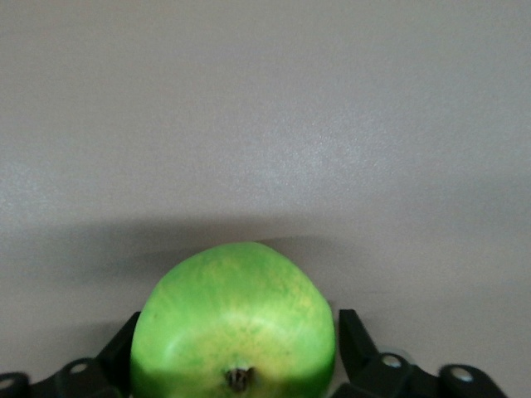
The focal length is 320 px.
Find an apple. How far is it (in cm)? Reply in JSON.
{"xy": [235, 323], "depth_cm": 10.4}
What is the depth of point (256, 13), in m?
0.16
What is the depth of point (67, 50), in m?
0.16
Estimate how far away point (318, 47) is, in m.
0.16
